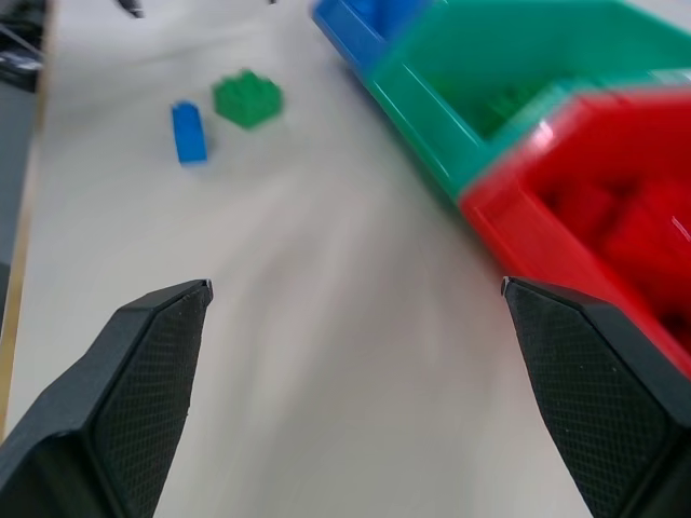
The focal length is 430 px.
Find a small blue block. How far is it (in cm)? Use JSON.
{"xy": [188, 128], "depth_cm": 23.6}
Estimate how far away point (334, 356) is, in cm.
17.1
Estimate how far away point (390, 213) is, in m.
0.231
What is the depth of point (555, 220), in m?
0.170
